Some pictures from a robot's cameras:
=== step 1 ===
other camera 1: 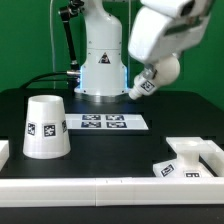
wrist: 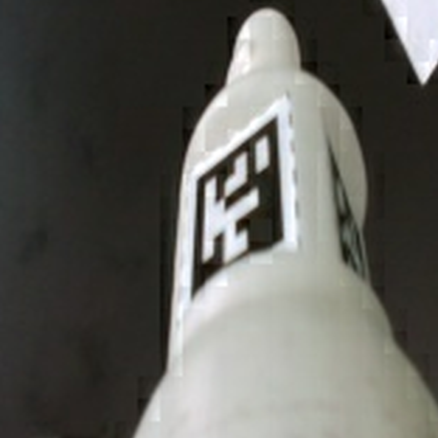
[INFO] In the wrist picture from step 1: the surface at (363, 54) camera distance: 23.8 cm
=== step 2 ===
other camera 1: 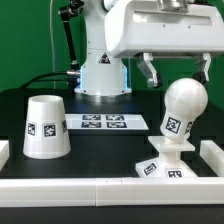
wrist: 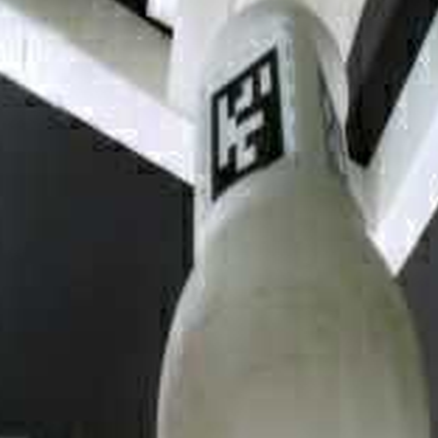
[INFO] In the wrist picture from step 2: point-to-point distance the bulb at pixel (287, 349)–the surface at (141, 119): 13.3 cm
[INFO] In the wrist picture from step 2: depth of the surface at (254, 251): 9.0 cm
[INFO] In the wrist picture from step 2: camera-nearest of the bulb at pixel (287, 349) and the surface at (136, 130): The bulb at pixel (287, 349)
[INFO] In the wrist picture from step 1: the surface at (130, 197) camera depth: 23.0 cm
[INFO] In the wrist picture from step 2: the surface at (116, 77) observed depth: 19.2 cm
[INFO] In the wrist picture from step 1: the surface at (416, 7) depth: 24.0 cm
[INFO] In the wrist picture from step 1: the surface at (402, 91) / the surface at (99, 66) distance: 16.1 cm
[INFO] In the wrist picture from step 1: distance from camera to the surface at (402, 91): 23.8 cm
